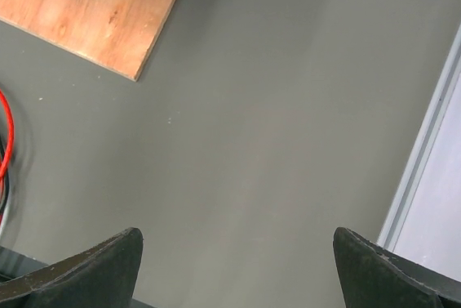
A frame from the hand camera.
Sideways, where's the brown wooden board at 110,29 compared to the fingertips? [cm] My estimate is 17.6 centimetres to the left.
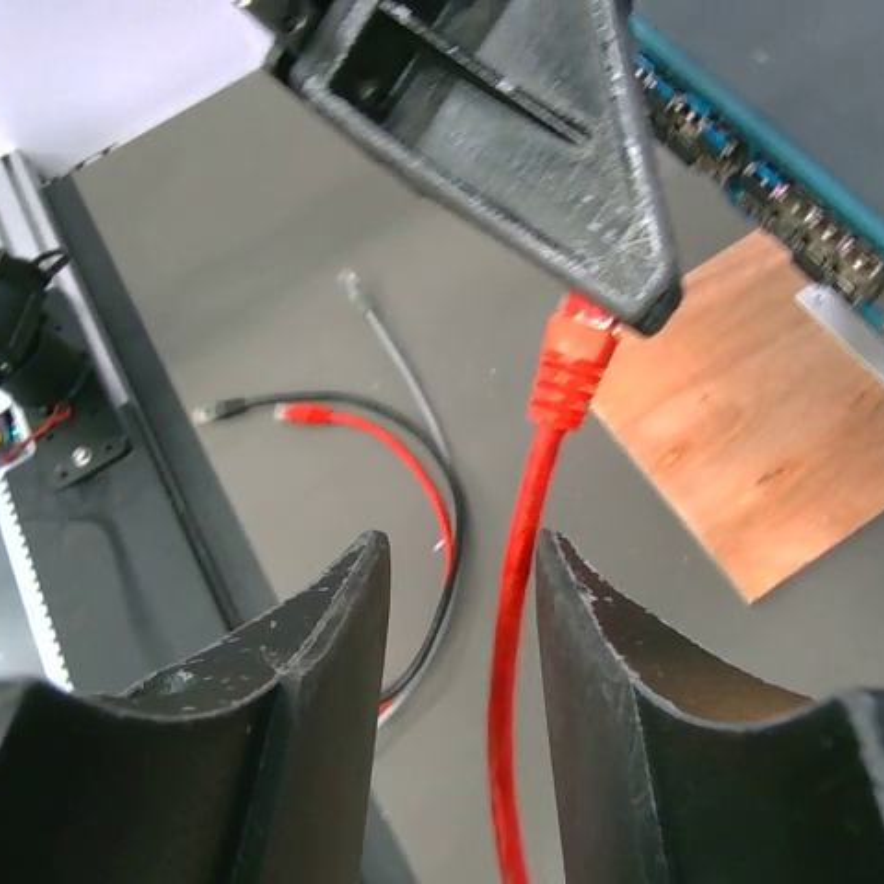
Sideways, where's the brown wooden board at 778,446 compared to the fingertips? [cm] My estimate is 21.0 centimetres to the right.
